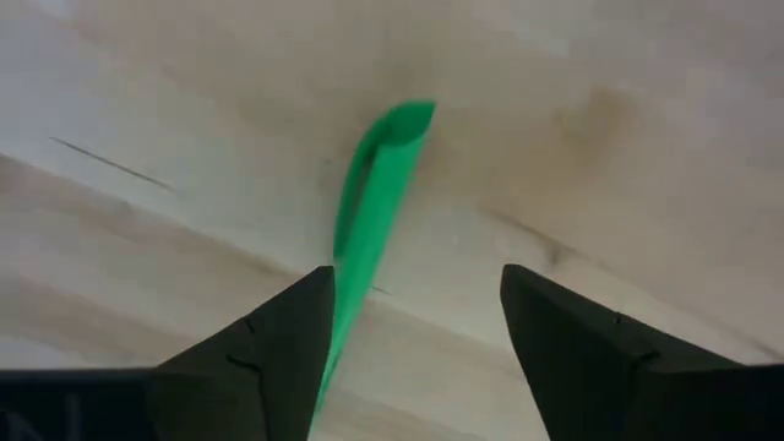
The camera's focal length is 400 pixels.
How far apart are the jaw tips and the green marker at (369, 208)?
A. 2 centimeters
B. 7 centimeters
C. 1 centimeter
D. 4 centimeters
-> D
